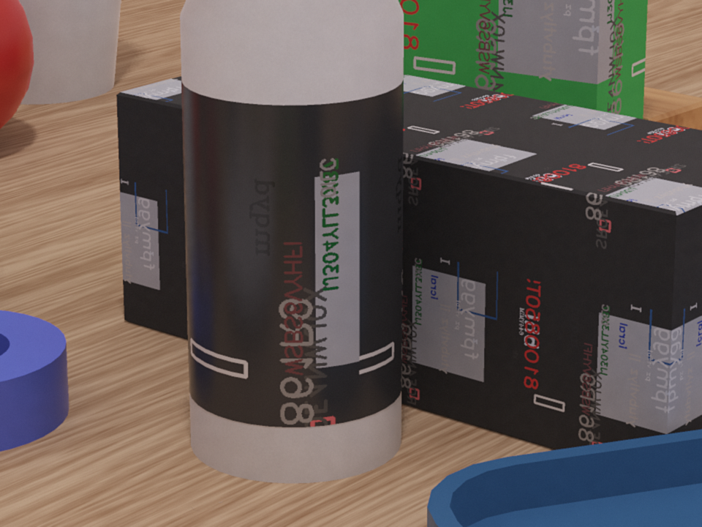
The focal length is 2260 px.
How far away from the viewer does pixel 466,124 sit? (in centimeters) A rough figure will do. Roughly 62 centimeters
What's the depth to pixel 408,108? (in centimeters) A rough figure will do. Roughly 63 centimeters
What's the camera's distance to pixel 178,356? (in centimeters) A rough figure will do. Roughly 65 centimeters
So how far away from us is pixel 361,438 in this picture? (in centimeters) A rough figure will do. Roughly 56 centimeters
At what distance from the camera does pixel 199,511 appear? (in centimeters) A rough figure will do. Roughly 55 centimeters
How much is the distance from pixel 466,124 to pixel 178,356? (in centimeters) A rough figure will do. Roughly 11 centimeters
